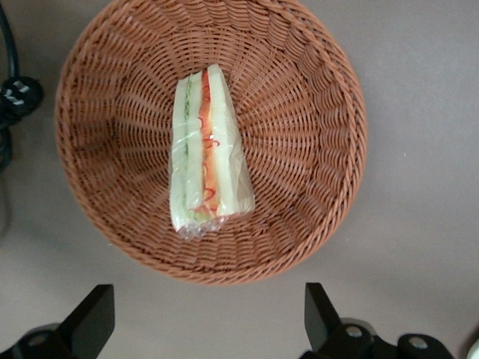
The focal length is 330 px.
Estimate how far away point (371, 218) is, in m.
0.364
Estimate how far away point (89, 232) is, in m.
0.401
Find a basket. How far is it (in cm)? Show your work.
Location: (305, 77)
Edges: (55, 128), (366, 128)
Size in the image = 366 - 55 = 311 px
Real size ≈ 29.0 cm
Distance = focal length × real size / size in the image = 330 × 29.0 / 311 = 30.8 cm
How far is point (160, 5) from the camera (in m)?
0.292
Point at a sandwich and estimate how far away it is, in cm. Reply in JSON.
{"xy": [208, 154], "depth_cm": 26.6}
